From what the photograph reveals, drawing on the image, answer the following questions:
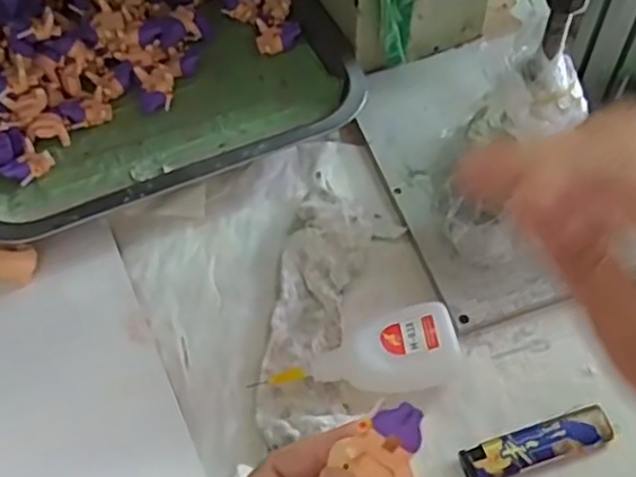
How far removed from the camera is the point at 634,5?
416 mm

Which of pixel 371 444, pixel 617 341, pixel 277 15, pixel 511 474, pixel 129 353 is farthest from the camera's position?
pixel 277 15

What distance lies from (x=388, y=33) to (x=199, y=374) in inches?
9.96

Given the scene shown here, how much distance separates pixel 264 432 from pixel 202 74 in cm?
25.5

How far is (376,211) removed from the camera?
45.5 centimetres

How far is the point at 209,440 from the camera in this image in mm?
384

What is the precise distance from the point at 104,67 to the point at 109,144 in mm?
61

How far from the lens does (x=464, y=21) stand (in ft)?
1.694

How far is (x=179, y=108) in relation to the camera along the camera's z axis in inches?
19.20

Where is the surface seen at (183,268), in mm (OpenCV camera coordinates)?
(-81, 19, 439)

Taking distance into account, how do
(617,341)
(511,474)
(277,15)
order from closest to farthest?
1. (617,341)
2. (511,474)
3. (277,15)

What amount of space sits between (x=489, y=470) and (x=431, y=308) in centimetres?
9.0

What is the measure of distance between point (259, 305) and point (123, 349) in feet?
0.267

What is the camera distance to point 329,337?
407 mm

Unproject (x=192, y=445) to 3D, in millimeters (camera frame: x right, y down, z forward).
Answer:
(-67, 111, 383)

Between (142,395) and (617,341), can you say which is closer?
(617,341)

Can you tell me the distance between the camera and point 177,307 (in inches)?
16.73

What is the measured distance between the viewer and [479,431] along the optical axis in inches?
15.08

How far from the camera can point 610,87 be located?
18.44 inches

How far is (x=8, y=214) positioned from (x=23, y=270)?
0.039m

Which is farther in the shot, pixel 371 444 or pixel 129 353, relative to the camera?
pixel 129 353

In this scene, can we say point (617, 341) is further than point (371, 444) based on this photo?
No

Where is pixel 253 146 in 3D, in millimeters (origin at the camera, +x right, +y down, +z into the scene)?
(-39, -56, 440)
